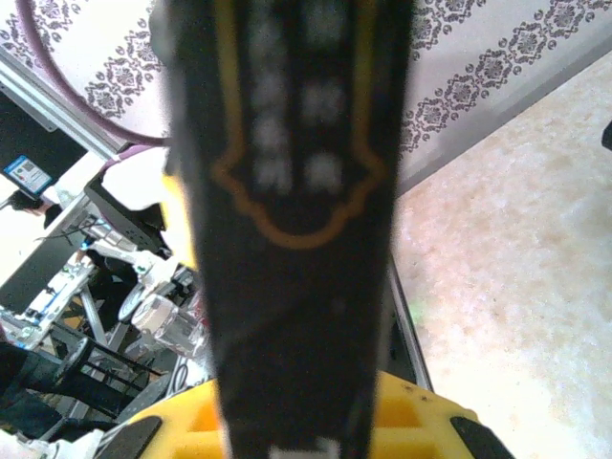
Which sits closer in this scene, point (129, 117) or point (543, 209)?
point (543, 209)

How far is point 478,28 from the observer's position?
0.596 metres

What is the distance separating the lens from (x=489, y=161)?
597 millimetres

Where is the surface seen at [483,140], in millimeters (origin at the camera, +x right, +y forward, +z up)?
(304, 641, 160)

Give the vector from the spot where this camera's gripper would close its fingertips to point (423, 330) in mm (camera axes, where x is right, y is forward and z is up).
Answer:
(147, 380, -87)

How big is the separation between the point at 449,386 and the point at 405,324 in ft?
0.354

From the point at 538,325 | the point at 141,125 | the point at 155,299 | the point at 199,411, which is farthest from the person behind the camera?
the point at 155,299

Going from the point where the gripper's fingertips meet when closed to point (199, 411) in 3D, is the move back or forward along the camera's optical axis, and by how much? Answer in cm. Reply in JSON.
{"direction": "back", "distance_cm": 2.8}

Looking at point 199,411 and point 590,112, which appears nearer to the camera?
point 199,411

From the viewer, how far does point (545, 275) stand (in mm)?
408

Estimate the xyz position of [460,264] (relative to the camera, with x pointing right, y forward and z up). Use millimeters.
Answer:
(206, 501, -41)

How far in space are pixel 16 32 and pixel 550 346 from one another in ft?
2.847

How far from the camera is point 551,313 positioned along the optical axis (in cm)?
37.8

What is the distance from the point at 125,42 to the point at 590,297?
0.717m

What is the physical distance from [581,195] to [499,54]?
12.13 inches

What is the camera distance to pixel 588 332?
0.344m

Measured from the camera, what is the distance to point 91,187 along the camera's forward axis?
0.420 m

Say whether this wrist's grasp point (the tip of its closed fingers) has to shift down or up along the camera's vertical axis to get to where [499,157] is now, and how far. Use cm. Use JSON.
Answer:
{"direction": "up", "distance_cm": 15.5}

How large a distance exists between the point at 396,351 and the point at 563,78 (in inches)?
20.54

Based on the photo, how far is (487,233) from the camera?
0.503 metres

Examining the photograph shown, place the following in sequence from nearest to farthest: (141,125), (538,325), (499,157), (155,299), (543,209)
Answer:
(538,325) → (543,209) → (499,157) → (141,125) → (155,299)

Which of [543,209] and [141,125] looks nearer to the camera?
[543,209]

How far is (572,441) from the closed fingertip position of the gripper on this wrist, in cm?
32.8

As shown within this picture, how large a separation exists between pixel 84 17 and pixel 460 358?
719 millimetres

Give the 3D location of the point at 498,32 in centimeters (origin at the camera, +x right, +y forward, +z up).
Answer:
(31.0, 60.0, 32.4)

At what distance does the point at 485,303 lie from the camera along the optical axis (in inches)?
17.20

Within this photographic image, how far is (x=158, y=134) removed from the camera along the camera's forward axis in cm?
68.5
